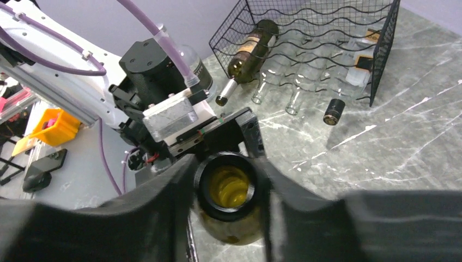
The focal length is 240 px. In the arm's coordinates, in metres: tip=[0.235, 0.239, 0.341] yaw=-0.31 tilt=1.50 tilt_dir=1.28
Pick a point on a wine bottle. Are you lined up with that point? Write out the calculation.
Wine bottle: at (228, 181)
Where the gripper would land if lowered straight down: (296, 248)
Offset right in the picture ≈ 0.007 m, after correcting for the viewing angle (in raw pixels, the point is left of the landing spot)
Offset up in the picture ≈ -0.021 m, after correcting for the viewing angle (in raw pixels, the point is above the landing spot)
Picture right, in the arm's axes = (cos(yaw), sin(yaw)) = (cos(-0.31), sin(-0.31)) = (0.952, -0.305)
Picture up, in the arm's axes = (-sin(yaw), cos(yaw)) = (0.305, 0.952)
Move = offset right × picture right + offset up × picture up = 0.007 × (0.952, -0.305) + (-0.021) × (0.305, 0.952) = (0.000, -0.022) m
Goal = tip + move = (0.235, 0.239) + (0.000, -0.022) = (0.235, 0.217) m
Length of the move = √(0.000² + (-0.022)²) = 0.022 m
Lined up (within 0.02 m)? 0.022 ≥ 0.02, so no
